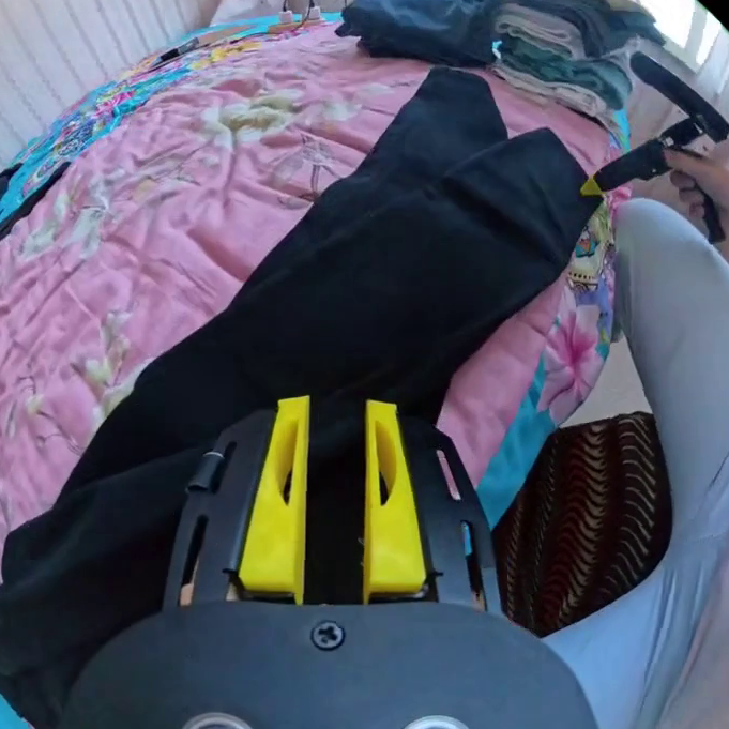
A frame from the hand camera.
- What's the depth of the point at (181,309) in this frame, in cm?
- 26.3 centimetres.
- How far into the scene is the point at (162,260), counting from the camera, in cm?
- 28.8 centimetres.
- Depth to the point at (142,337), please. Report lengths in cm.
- 25.0 centimetres.
